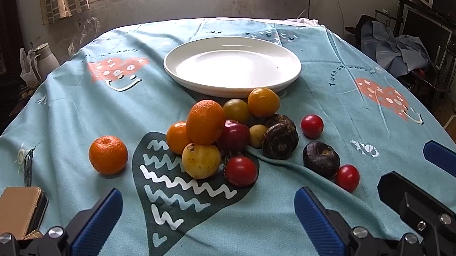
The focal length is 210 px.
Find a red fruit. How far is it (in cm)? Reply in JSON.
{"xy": [239, 171], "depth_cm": 19.7}
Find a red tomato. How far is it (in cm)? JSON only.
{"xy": [311, 125], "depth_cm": 24.6}
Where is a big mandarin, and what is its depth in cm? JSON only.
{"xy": [108, 154], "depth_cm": 20.7}
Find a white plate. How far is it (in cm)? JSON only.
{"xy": [220, 66], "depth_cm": 40.3}
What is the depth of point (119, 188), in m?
0.206
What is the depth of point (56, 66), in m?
0.844
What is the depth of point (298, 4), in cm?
106.7
